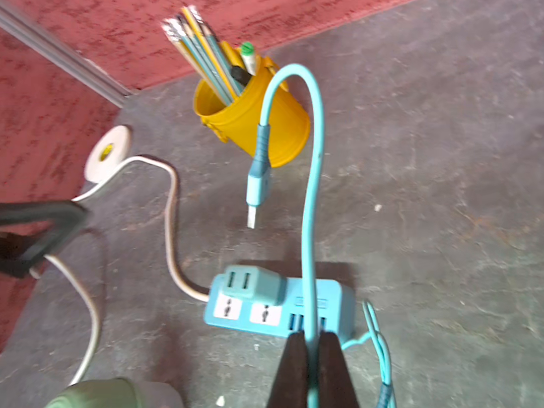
The range from the camera to the spot at column 394, row 281 is 31 cm.
The camera sees the strip at column 329, row 294 at a depth of 31 cm.
The estimated depth of the spot at column 479, row 10 from the camera is 35 cm.
